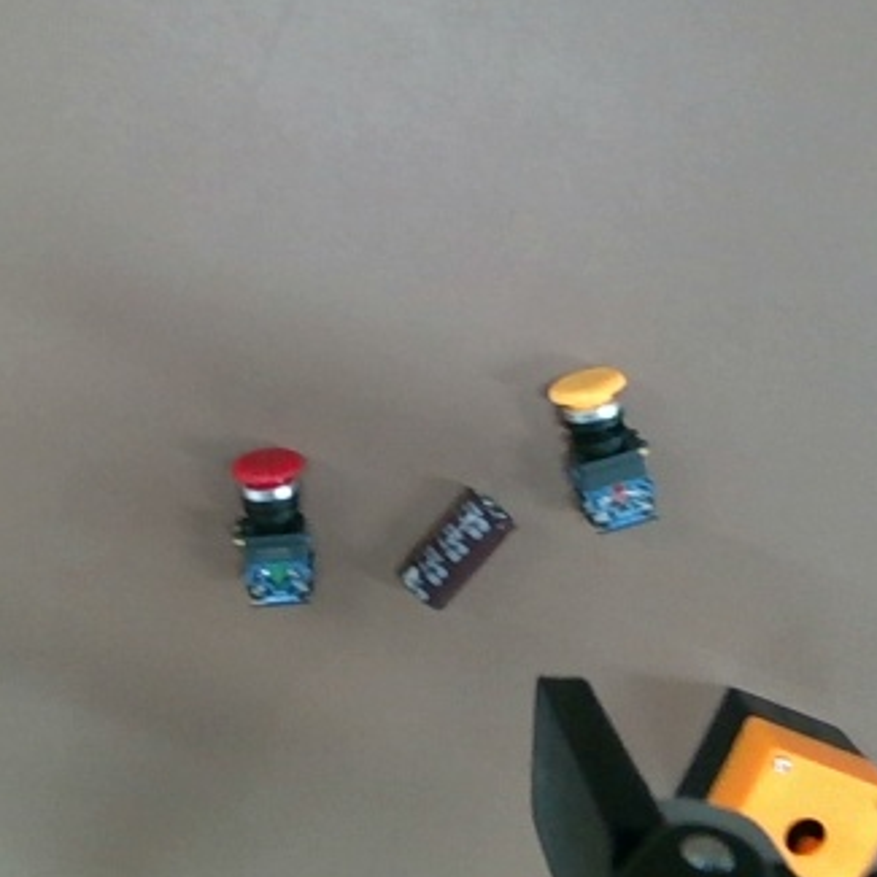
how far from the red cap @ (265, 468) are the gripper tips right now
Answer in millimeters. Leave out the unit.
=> 376
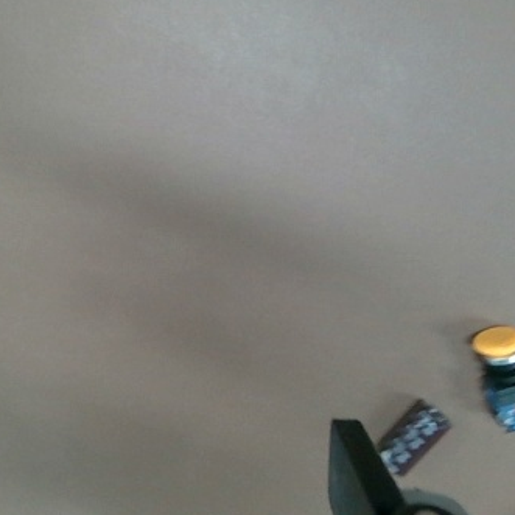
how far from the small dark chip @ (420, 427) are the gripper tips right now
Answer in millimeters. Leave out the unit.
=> 404
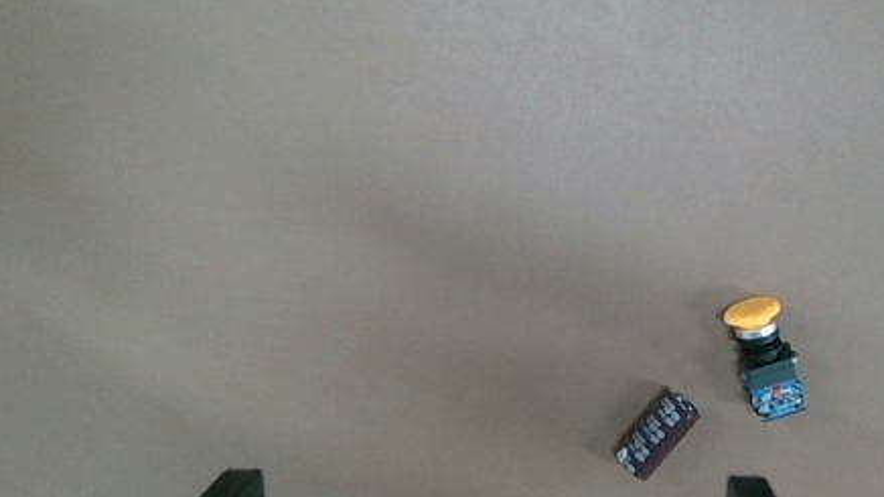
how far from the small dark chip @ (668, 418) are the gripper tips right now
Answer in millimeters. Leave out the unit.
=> 399
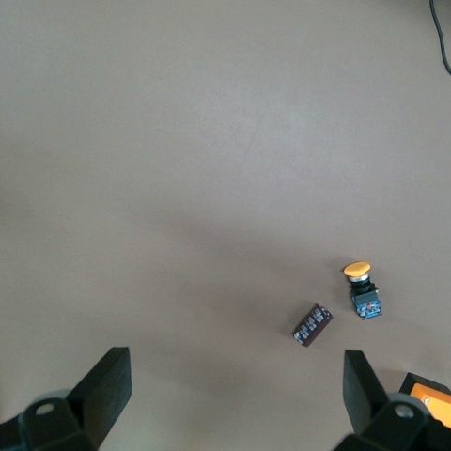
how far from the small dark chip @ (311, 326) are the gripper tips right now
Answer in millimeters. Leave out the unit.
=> 395
